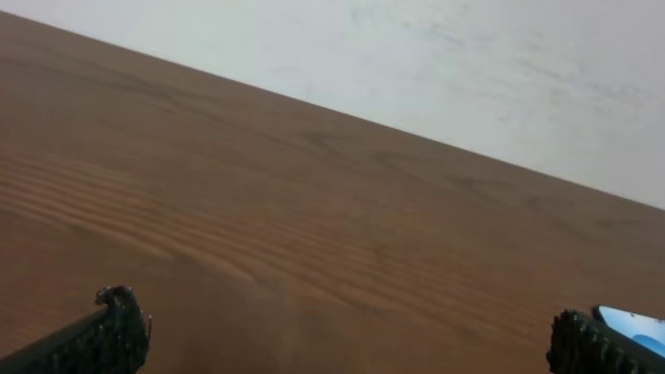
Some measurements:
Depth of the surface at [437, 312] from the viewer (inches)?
roughly 13.4 in

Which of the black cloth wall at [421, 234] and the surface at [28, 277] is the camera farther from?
I don't see a black cloth wall.

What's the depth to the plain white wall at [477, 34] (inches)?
roughly 21.0 in

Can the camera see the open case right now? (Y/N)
N

